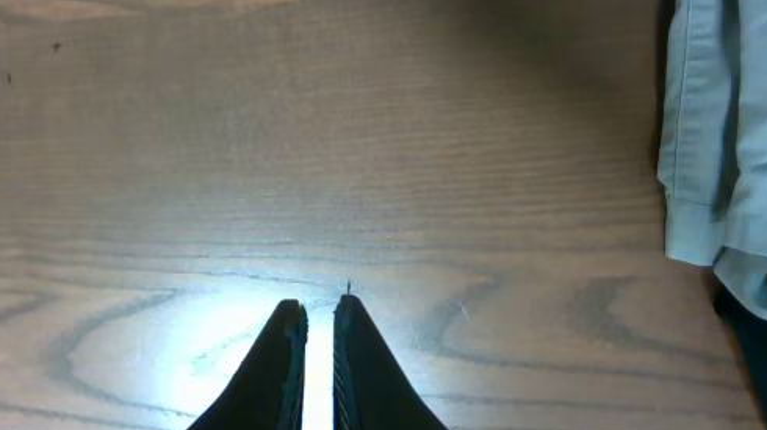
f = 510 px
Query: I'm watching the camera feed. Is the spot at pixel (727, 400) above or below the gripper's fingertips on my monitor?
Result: Below
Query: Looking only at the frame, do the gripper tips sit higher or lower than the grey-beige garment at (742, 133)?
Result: Lower
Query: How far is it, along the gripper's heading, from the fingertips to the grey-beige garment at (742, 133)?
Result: Roughly 164 mm
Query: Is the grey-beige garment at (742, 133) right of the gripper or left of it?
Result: Right
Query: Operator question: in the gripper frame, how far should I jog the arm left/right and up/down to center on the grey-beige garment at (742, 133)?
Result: Right 212 mm / down 25 mm
